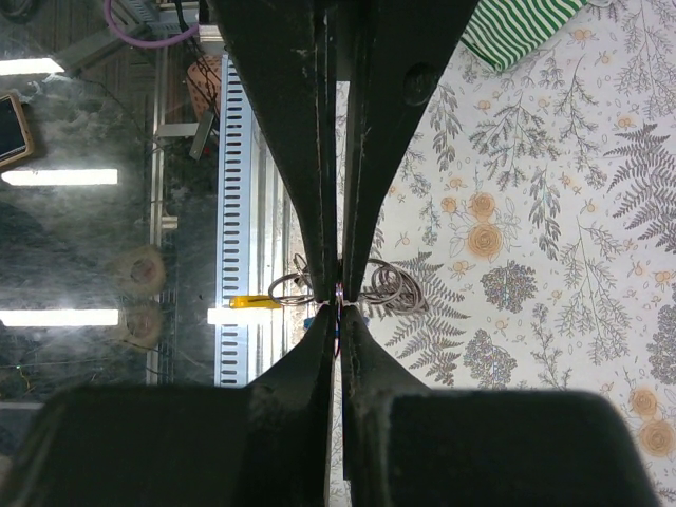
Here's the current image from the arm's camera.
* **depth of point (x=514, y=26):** 18.8 inches
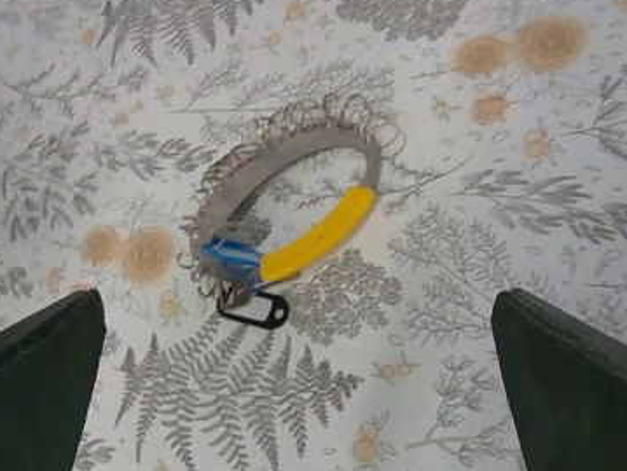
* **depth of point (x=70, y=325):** 5.0 inches
